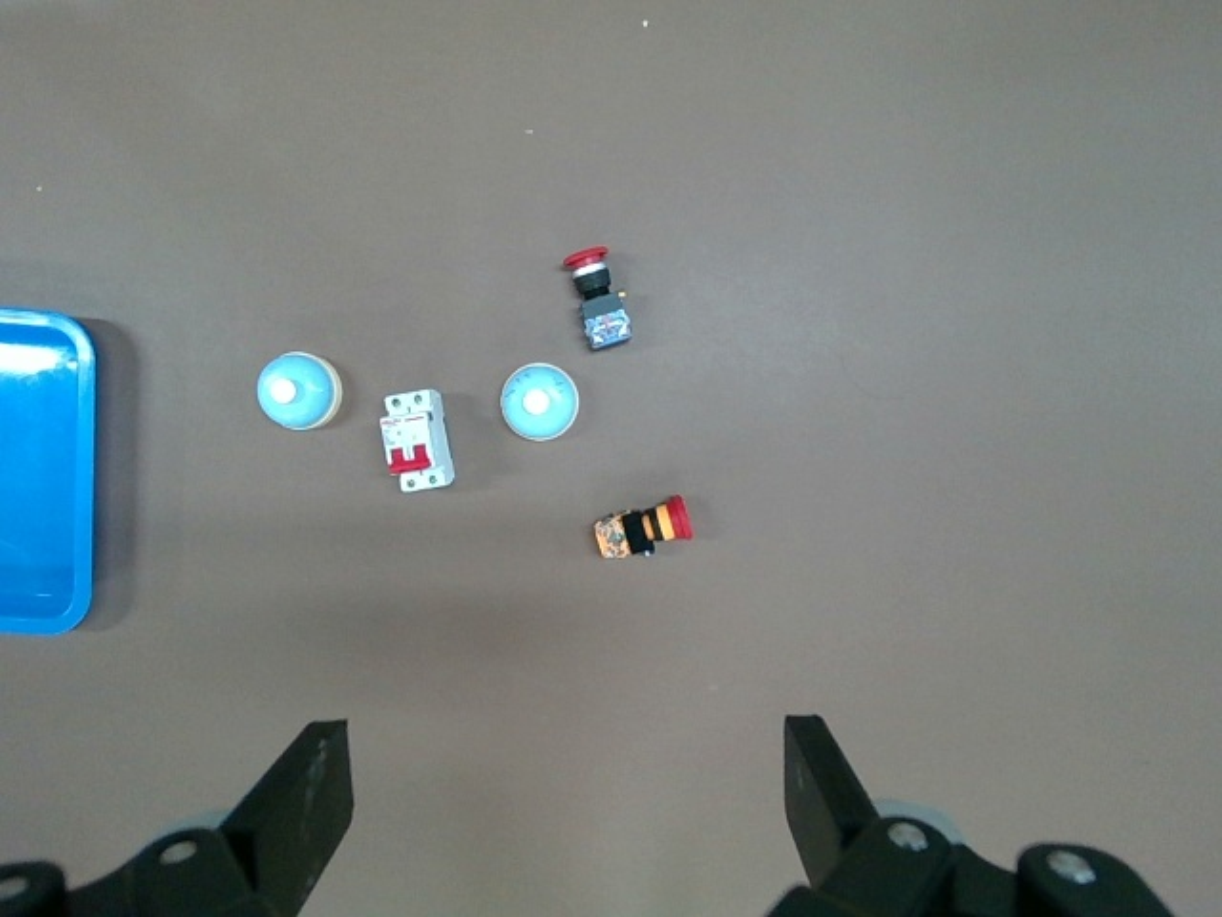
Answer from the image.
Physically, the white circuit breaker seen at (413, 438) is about 7.8 cm in length.
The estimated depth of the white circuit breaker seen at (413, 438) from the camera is 55.9 cm.
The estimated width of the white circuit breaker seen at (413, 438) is 4.6 cm.
